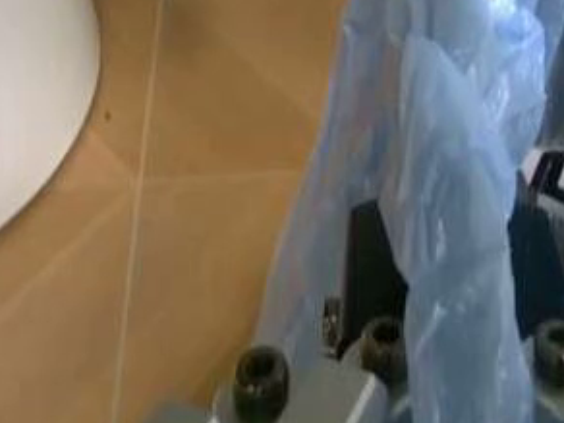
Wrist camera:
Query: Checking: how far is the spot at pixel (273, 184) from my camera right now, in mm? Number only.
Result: 552
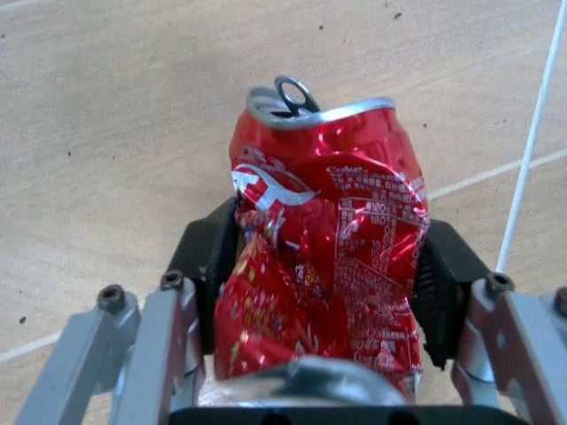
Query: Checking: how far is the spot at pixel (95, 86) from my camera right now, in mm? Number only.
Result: 147
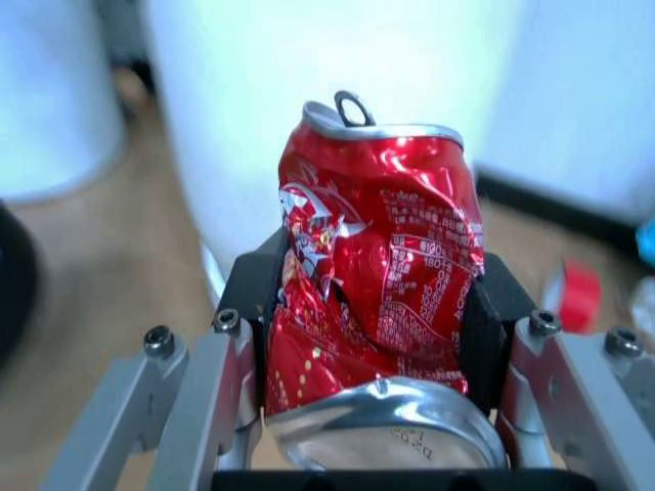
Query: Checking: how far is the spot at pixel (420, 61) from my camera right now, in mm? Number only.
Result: 231
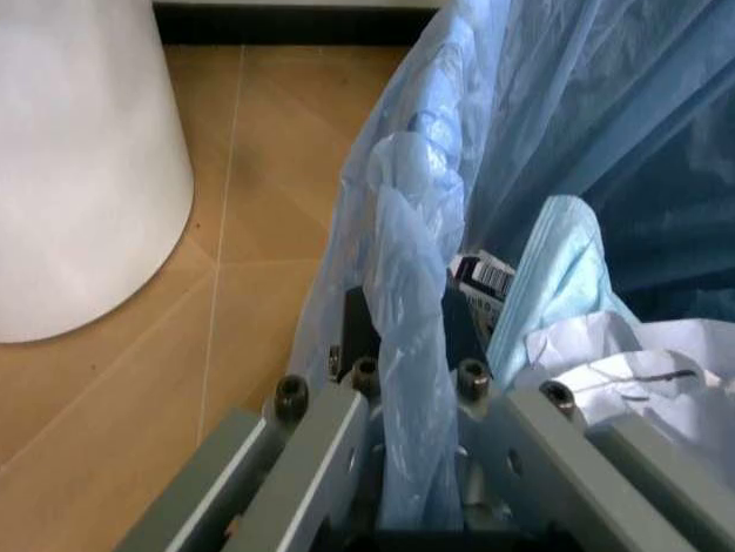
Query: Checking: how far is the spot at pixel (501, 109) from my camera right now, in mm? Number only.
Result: 188
